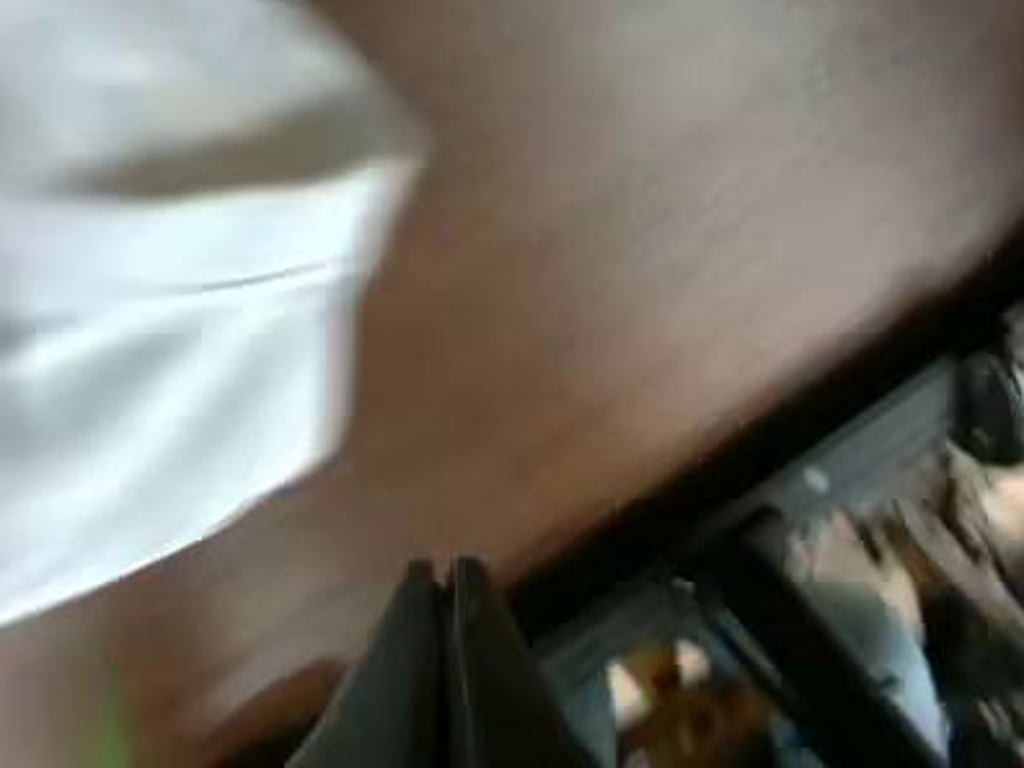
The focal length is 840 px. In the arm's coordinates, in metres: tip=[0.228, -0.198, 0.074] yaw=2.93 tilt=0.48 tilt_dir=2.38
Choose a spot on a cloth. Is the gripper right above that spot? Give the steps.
Cloth: pixel (21, 161)
Spot straight below the gripper: (260, 208)
Gap right in the image: about -0.036 m
Gap up in the image: about 0.019 m
Image right, in the arm's axes = (cos(yaw), sin(yaw)) = (cos(2.93), sin(2.93)) = (-0.978, 0.210)
Image up, in the arm's axes = (-sin(yaw), cos(yaw)) = (-0.210, -0.978)
Move = gap right * image right + gap up * image up = -0.036 * (-0.978, 0.210) + 0.019 * (-0.210, -0.978) = (0.031, -0.026) m
Target = tip + move = (0.228, -0.198) + (0.031, -0.026) = (0.259, -0.224) m
Distance to move = sqrt(0.031^2 + (-0.026)^2) = 0.040 m
Lined up (within 0.02 m)? 0.040 >= 0.02, so no
